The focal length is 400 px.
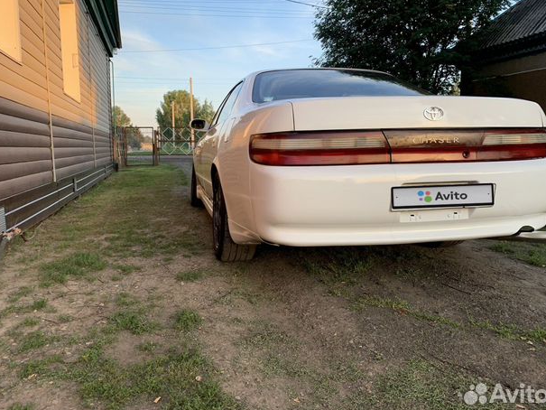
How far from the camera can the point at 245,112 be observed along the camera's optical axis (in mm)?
2492

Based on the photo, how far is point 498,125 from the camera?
2162 mm

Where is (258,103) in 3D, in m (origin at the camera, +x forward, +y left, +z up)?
(2.60, 0.09, 0.66)

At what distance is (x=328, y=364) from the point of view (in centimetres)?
174

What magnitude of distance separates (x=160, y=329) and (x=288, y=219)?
2.79ft

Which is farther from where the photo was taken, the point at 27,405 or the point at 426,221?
the point at 426,221

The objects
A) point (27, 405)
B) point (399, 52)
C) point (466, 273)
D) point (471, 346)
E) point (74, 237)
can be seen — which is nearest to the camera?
point (27, 405)

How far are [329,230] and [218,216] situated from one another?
1.24 metres

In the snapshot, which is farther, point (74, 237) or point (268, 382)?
point (74, 237)

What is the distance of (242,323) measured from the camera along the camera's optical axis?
6.93 ft

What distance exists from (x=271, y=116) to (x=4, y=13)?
3543mm

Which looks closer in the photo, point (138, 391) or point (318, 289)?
point (138, 391)

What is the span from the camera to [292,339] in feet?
6.40

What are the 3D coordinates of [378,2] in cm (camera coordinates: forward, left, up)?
(1627, -433, 832)

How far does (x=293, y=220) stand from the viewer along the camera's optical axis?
201 cm

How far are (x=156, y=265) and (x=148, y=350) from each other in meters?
1.31

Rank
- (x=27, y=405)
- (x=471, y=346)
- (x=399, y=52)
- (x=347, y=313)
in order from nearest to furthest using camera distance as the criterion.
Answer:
(x=27, y=405) → (x=471, y=346) → (x=347, y=313) → (x=399, y=52)

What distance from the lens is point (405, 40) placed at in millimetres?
16610

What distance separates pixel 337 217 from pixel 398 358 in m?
0.70

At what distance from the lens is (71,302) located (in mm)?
2336

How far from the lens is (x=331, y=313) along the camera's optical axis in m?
2.20

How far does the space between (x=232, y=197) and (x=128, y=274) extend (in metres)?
1.00

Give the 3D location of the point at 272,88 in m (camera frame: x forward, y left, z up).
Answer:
(2.87, 0.01, 0.84)
